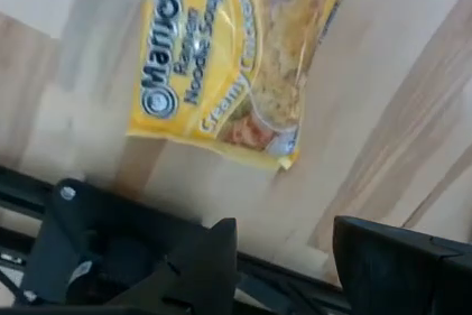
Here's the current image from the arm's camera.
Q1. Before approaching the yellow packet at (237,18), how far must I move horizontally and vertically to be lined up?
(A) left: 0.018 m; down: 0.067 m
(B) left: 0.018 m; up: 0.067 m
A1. B

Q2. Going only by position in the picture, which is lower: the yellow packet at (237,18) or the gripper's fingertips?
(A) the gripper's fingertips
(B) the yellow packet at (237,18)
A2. A

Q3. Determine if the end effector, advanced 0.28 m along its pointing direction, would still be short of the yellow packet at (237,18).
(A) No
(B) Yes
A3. A

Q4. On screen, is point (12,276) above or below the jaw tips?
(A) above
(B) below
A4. B

